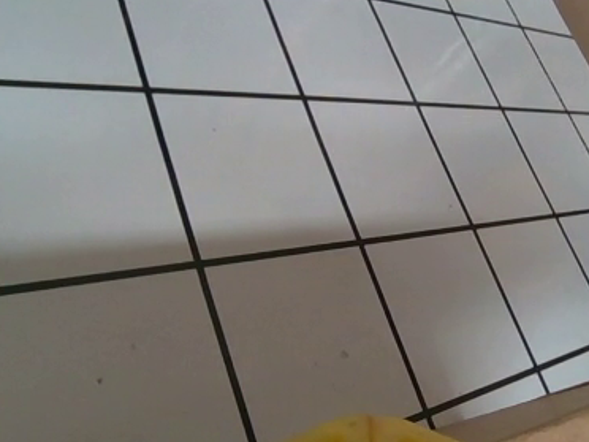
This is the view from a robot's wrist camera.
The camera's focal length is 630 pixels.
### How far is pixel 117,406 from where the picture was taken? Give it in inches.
Estimated at 10.0 in.

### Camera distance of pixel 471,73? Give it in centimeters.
50.3 cm from the camera.

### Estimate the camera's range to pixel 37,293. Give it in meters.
The camera is 0.260 m from pixel 37,293.

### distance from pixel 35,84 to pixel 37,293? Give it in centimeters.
roughly 10.5 cm

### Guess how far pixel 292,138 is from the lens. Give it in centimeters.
Close to 36.9 cm.

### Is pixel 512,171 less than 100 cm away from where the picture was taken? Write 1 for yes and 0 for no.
1

